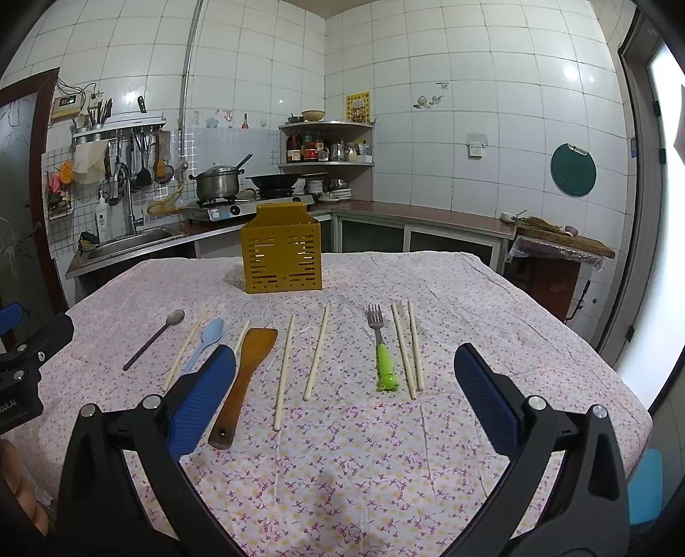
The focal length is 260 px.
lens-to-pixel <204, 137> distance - 1.39 metres
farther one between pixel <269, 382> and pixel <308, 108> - pixel <308, 108>
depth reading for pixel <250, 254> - 0.48 metres
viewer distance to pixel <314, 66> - 1.86 metres
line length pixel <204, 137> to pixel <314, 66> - 1.28 metres
